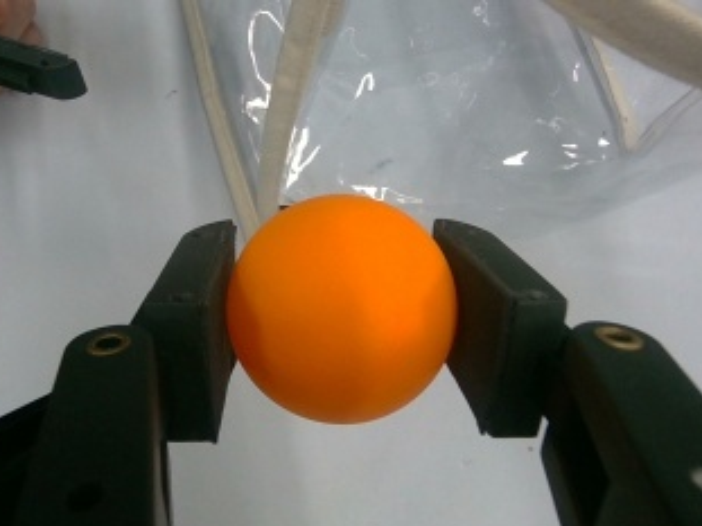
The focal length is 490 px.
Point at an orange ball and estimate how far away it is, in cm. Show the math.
Location: (341, 292)
Endpoints: (261, 228), (423, 389)
Span in pixels = √((423 − 261)² + (389 − 228)²) = 228 px
Real span ≈ 4.3 cm
Depth = focal length × real span ÷ span in pixels = 490 × 4.3 ÷ 228 = 9.2 cm
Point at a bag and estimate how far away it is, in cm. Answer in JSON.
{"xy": [454, 107], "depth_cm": 30.5}
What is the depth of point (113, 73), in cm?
31.4
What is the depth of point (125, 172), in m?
0.298
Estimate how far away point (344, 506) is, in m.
0.253
